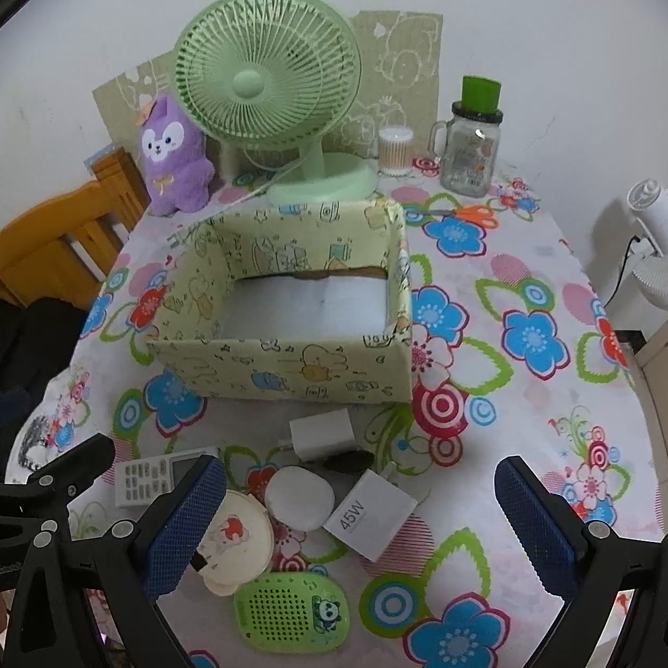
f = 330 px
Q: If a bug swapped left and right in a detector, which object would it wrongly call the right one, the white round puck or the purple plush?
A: the purple plush
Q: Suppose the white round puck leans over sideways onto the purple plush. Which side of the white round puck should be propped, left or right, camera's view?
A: left
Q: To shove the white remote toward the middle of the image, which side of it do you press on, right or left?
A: left
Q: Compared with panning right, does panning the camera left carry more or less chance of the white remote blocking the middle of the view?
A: more
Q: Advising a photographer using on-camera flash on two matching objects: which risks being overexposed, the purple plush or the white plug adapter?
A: the white plug adapter
